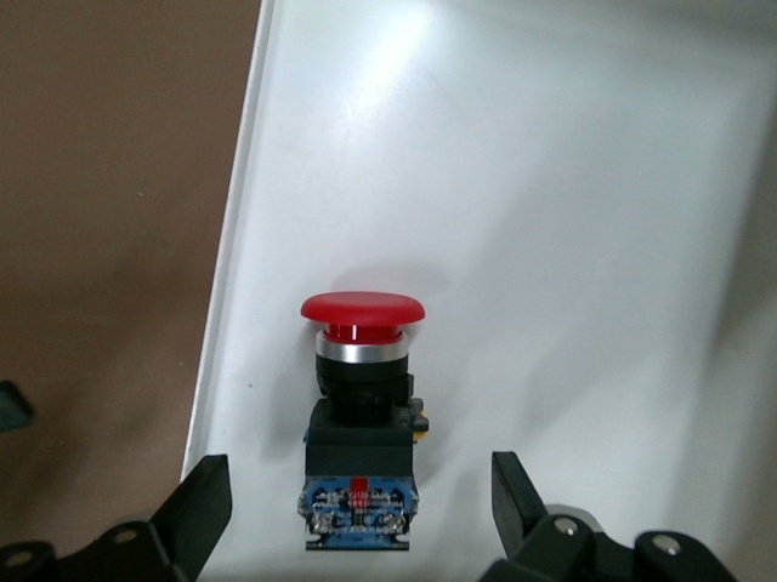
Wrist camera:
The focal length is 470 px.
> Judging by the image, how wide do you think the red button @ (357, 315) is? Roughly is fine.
About 2cm.
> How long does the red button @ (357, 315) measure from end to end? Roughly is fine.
Estimated 5cm.
